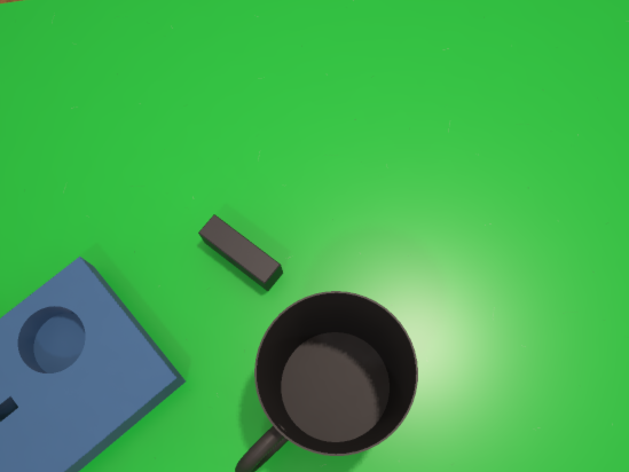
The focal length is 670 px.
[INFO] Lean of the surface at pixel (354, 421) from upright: 90°
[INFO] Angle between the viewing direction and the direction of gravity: 17°
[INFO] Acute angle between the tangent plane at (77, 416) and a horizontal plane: 0°
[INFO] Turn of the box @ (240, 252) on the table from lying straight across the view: 38°
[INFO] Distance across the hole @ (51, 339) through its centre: 4.9 centimeters
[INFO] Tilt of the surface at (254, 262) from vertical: 90°
